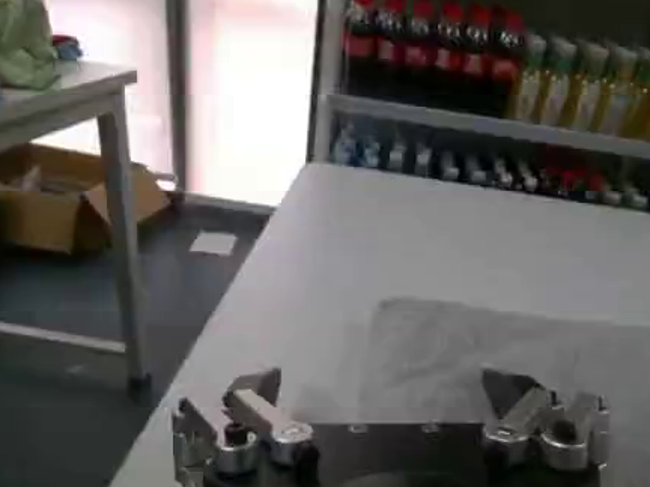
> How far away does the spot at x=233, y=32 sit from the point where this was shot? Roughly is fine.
189 cm
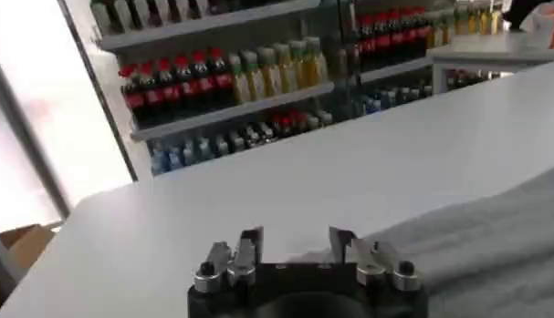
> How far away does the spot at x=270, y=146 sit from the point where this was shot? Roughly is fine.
56 cm
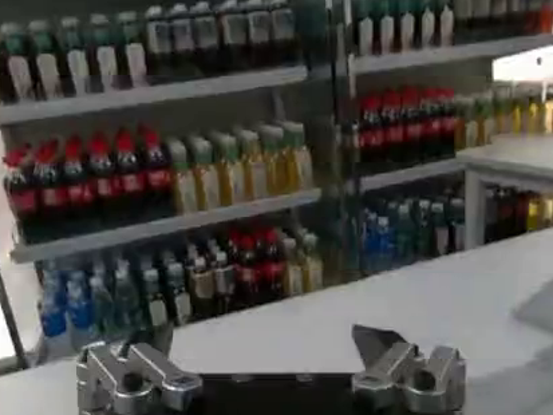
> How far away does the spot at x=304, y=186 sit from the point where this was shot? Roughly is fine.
137 cm
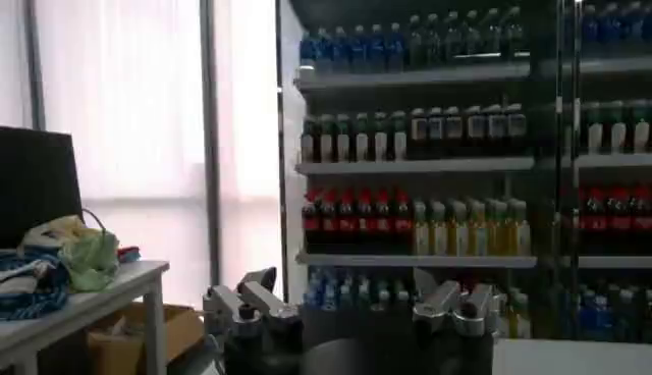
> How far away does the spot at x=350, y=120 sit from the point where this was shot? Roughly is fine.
134 cm
